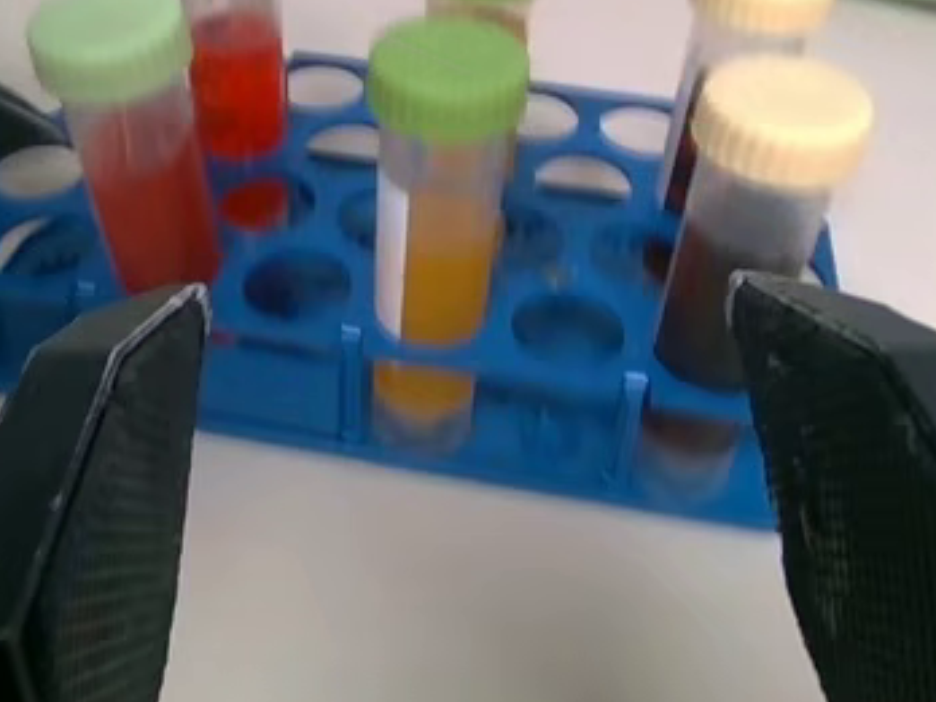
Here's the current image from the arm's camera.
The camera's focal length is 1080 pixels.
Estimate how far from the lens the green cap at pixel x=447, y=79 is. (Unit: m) 0.220 metres
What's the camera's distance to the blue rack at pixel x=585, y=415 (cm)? 27.2 centimetres
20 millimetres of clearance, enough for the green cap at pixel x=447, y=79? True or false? False
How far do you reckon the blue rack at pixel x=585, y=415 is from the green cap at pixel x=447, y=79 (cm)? 10.0 centimetres
